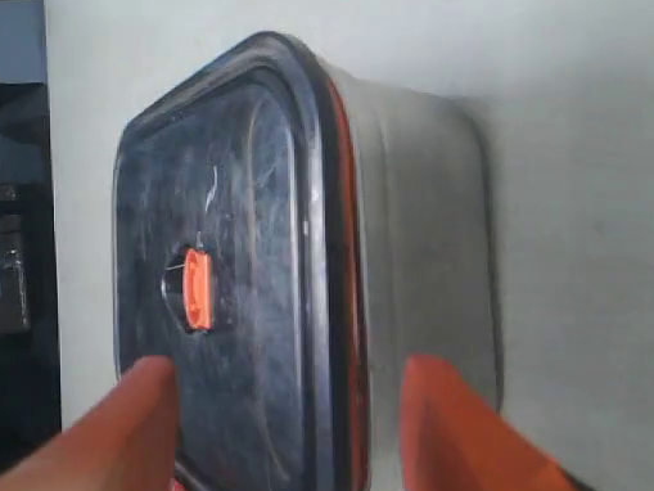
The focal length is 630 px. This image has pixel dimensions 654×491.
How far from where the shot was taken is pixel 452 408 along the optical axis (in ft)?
0.322

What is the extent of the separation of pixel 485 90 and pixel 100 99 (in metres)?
0.525

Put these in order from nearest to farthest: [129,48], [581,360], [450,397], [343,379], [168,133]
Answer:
1. [450,397]
2. [343,379]
3. [581,360]
4. [168,133]
5. [129,48]

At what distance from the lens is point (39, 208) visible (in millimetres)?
1812

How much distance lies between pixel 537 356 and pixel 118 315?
184 mm

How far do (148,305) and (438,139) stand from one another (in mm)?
139

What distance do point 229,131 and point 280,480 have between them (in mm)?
103

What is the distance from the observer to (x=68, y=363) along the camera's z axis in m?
0.867

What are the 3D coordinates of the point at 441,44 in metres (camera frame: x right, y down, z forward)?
(0.040, -0.071, 0.227)

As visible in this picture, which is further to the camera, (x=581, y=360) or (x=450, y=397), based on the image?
(x=581, y=360)

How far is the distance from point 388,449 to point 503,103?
113 millimetres

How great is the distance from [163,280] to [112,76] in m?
0.423

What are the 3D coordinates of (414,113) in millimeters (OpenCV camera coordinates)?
(27, -40, 195)

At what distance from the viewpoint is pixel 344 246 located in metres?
0.156

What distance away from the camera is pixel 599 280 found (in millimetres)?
179

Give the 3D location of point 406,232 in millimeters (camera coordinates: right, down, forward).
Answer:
(22, -4, 176)

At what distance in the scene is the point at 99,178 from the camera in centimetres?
66.3

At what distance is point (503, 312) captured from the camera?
0.208m

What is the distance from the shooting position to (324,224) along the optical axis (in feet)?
0.507

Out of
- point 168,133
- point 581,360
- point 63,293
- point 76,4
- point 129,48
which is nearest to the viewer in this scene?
point 581,360

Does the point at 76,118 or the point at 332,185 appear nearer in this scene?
the point at 332,185

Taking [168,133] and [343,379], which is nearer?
[343,379]

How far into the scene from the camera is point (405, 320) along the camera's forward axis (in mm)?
172
